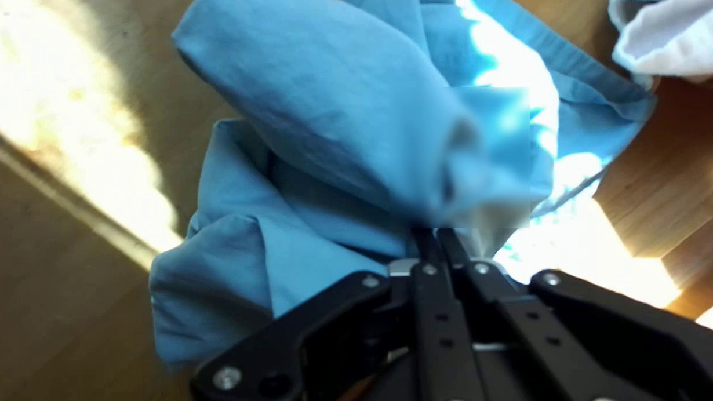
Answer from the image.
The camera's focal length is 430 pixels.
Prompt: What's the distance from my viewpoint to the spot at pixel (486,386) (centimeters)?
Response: 8.4 cm.

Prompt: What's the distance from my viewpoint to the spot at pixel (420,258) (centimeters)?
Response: 14.3 cm.

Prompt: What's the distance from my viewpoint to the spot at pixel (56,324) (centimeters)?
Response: 30.9 cm.

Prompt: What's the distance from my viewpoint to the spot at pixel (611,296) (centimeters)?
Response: 11.3 cm.

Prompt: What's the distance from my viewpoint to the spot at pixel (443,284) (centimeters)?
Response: 12.0 cm.

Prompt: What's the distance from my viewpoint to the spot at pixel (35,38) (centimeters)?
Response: 24.6 cm.

